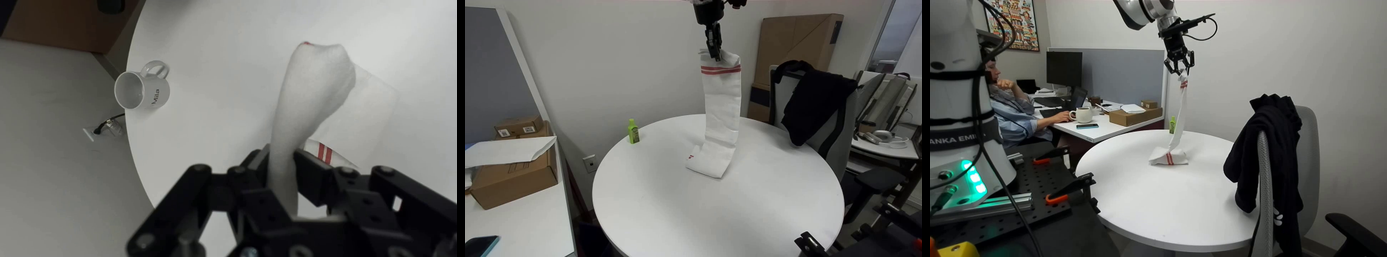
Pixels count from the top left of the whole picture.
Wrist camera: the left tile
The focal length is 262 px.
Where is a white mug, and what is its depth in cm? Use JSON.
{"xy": [153, 89], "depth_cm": 59.3}
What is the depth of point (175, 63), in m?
0.637
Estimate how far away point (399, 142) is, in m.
0.475
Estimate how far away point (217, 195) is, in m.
0.125
